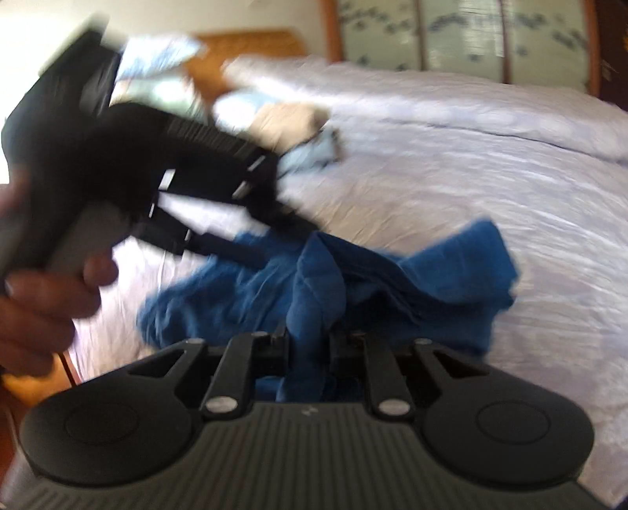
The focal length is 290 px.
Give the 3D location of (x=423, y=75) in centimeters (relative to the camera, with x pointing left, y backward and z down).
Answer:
(-53.1, -109.9, -81.6)

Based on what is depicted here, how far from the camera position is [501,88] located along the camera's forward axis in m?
0.788

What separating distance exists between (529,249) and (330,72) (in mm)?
1315

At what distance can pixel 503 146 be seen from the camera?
0.548 m

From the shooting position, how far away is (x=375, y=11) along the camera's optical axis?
144.2cm

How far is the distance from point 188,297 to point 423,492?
0.211 meters

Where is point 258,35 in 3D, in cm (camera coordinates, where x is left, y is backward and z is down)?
(27.1, -126.7, -118.9)

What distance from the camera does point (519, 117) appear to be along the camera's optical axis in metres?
0.556

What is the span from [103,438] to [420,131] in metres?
0.805

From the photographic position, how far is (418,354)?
0.077 meters

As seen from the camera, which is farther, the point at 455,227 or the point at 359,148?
the point at 359,148

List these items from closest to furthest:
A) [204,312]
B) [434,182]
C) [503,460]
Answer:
[503,460] → [204,312] → [434,182]

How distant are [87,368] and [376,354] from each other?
0.893ft

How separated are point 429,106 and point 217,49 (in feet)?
3.428

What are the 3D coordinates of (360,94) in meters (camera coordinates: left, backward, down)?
(-0.169, -0.833, -0.508)

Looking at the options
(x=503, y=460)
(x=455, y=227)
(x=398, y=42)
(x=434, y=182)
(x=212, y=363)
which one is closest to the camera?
(x=503, y=460)

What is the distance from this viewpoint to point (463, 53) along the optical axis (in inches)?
53.03

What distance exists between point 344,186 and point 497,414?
0.423 m

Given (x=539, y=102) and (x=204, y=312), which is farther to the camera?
(x=539, y=102)

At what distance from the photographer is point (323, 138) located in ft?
1.656

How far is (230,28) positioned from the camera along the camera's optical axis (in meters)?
1.169

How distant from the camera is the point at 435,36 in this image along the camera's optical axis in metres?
1.376

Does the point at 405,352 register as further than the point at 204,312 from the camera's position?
No
